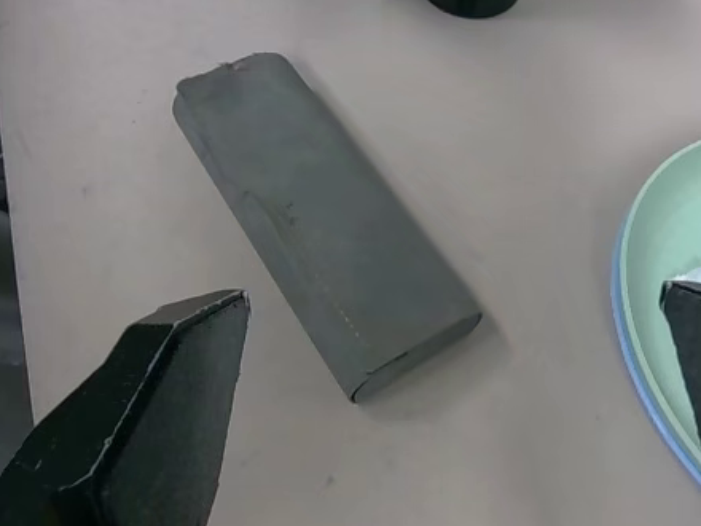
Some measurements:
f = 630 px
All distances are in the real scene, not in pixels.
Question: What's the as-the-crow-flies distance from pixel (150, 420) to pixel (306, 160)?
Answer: around 214 millimeters

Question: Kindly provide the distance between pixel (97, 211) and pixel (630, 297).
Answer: around 234 millimeters

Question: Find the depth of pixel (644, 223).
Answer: around 263 millimeters

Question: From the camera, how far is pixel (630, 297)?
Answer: around 252 millimeters

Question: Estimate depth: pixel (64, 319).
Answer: around 262 millimeters

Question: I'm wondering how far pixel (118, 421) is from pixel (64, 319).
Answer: around 219 millimeters

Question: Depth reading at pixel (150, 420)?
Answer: around 68 millimeters

